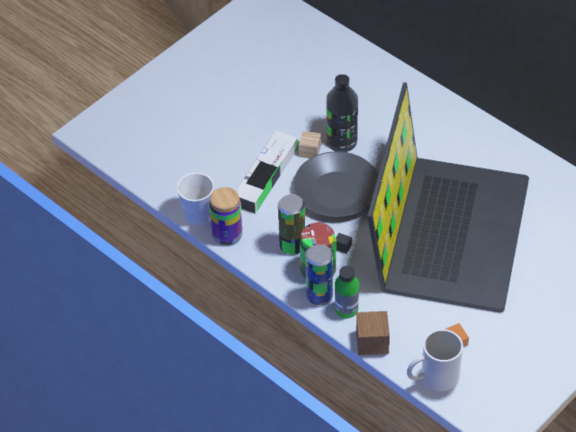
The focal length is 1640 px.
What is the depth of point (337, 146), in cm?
346.8
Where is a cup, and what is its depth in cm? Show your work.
Location: (195, 197)
Endpoints: (195, 173), (195, 224)
Size in the image = 224 - 173 = 51 px
Real size: about 10.5 cm
Depth = focal length * real size / size in the image = 1640 * 10.5 / 51 = 337.6 cm
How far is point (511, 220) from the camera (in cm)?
333.5
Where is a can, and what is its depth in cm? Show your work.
Location: (319, 274)
Endpoints: (306, 274), (332, 274)
Size in the image = 332 - 306 = 26 px
Real size: about 5.0 cm
Depth = focal length * real size / size in the image = 1640 * 5.0 / 26 = 315.4 cm
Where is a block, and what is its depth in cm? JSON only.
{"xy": [343, 242], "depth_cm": 328.6}
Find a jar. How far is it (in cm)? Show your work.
Location: (226, 216)
Endpoints: (211, 216), (240, 214)
Size in the image = sqrt((240 - 211)^2 + (216 - 214)^2) = 29 px
Real size: about 5.9 cm
Depth = focal length * real size / size in the image = 1640 * 5.9 / 29 = 333.7 cm
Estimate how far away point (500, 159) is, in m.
3.458
